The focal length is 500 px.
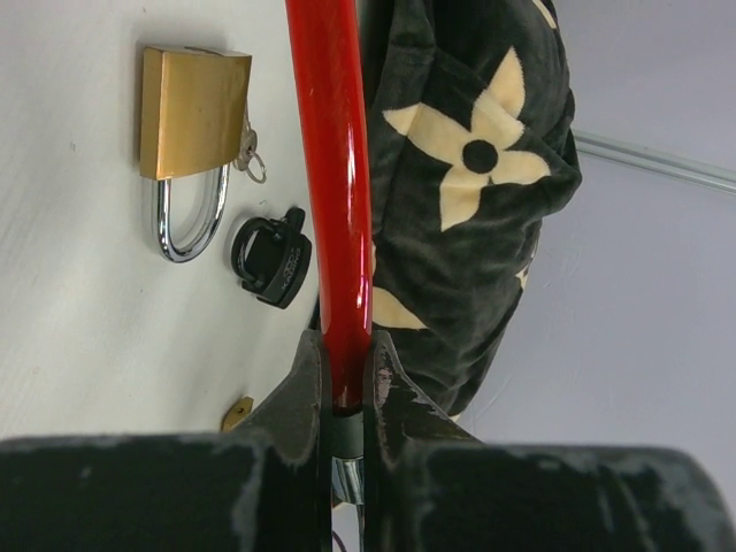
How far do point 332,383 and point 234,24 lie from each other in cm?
20.8

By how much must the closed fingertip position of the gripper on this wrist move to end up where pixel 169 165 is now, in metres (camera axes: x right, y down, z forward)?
(-0.077, -0.065, 0.054)

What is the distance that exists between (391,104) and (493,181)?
11.7cm

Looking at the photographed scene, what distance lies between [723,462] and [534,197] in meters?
0.642

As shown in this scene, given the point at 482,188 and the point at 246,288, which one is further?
the point at 482,188

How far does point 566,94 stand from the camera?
526 millimetres

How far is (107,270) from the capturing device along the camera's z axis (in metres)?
0.208

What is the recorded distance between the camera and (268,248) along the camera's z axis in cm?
33.2

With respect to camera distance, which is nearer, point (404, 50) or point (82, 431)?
point (82, 431)

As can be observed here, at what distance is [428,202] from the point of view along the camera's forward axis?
1.480ft

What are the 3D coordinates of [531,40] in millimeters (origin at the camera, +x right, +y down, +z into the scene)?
(135, -195, 413)

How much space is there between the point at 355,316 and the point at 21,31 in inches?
5.09

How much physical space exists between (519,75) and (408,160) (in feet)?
0.372

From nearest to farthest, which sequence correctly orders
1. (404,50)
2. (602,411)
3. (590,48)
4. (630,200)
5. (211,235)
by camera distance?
(211,235) < (404,50) < (590,48) < (602,411) < (630,200)

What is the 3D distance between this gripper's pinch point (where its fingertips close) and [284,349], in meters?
0.352

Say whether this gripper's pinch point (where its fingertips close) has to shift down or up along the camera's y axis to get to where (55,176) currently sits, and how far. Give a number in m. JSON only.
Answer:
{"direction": "up", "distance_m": 0.053}

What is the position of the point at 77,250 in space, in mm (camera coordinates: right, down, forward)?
(-112, -10, 188)

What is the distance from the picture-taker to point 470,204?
0.456 m

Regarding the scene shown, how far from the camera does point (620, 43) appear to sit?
0.756 metres

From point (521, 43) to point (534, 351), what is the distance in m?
0.591

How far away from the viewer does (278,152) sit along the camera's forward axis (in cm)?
33.5

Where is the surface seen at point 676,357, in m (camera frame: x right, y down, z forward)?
(0.519, 0.136, 0.841)

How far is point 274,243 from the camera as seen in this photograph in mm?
334

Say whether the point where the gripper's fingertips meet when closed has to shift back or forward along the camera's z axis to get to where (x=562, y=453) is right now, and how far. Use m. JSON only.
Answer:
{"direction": "back", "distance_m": 0.115}

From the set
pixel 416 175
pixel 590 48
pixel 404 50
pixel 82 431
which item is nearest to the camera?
pixel 82 431

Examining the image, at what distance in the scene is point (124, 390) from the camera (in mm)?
246

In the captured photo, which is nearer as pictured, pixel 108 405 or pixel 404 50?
pixel 108 405
